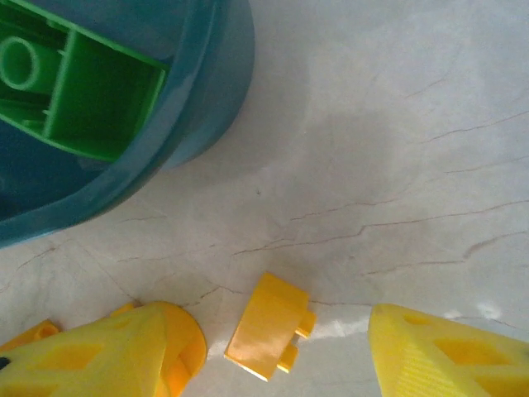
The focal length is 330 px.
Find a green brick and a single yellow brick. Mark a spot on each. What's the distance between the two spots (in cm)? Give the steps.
Green brick: at (74, 91), depth ≈ 8.6 cm
Single yellow brick: at (266, 335), depth ≈ 11.4 cm
Offset across the image ≈ 9.3 cm
Depth offset = 11.4 − 8.6 = 2.8 cm
Total distance = √(offset across the image² + depth offset²) = √(9.3² + 2.8²) = 9.7 cm
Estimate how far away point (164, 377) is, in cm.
11.3
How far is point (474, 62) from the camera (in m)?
0.099
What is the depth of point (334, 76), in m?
0.109
